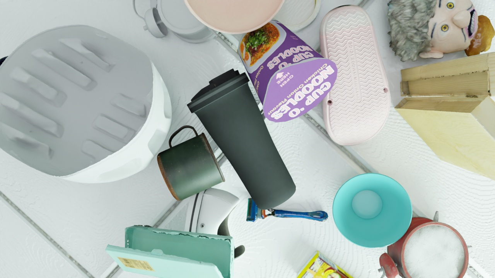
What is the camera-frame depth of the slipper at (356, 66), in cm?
56.3
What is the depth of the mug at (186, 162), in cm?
55.6
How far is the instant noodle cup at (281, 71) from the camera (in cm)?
52.8
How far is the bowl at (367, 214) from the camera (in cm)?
58.5
